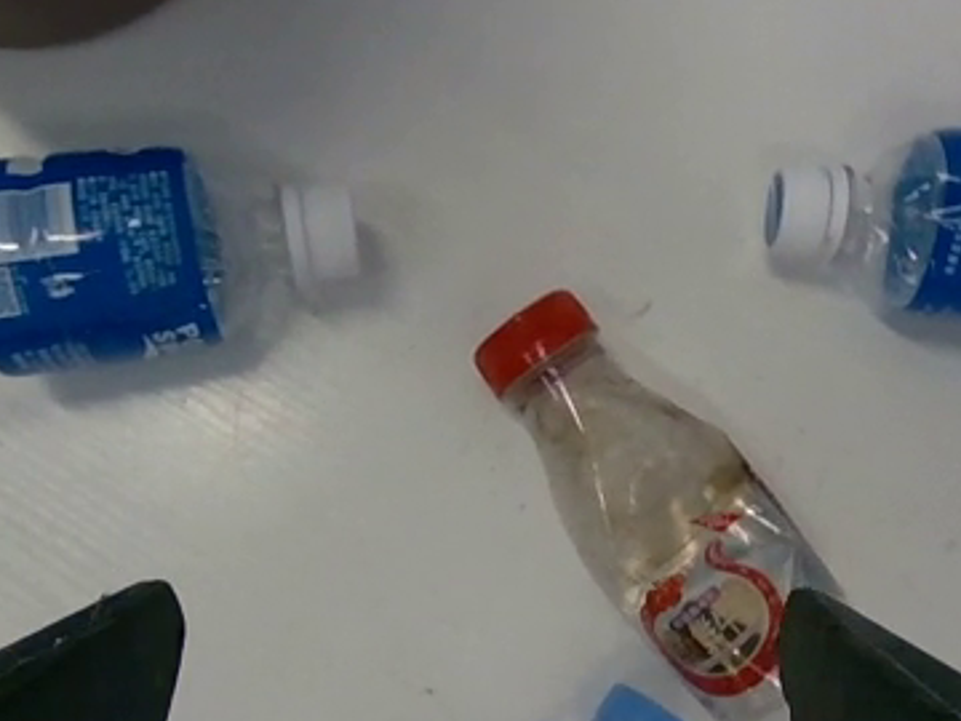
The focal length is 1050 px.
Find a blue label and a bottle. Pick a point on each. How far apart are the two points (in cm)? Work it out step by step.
Blue label: pixel (78, 257), depth ~ 29.2 cm
Bottle: pixel (671, 522), depth ~ 33.0 cm
Gap across the image ~ 18.7 cm
Depth gap = 33.0 - 29.2 = 3.8 cm
Total distance = sqrt(gap across the image**2 + depth gap**2) = sqrt(18.7**2 + 3.8**2) = 19.1 cm
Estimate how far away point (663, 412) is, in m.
0.34
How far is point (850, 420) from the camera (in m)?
0.38
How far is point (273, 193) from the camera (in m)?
0.32
